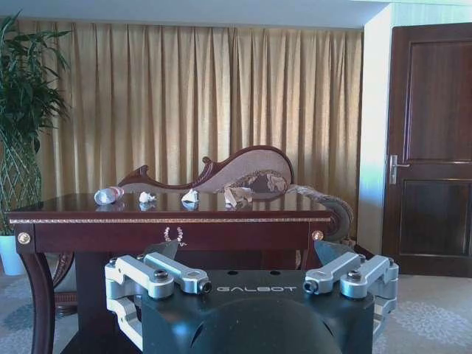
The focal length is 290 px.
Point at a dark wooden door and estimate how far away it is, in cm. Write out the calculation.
Pixel: (431, 147)
Edges: (427, 26), (427, 274)
Span in the image = 274 - 26 = 248 px
True span ≈ 198.9 cm
Depth = focal length · true span / span in the image = 290 · 198.9 / 248 = 232.6 cm
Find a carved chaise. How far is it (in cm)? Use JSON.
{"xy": [243, 172], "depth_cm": 260.3}
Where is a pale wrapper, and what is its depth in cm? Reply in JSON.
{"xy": [236, 196], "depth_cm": 122.6}
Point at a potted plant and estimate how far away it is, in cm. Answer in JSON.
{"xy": [22, 119], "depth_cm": 233.5}
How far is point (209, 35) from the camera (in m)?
3.08
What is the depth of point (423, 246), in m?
2.36
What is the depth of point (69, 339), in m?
1.56
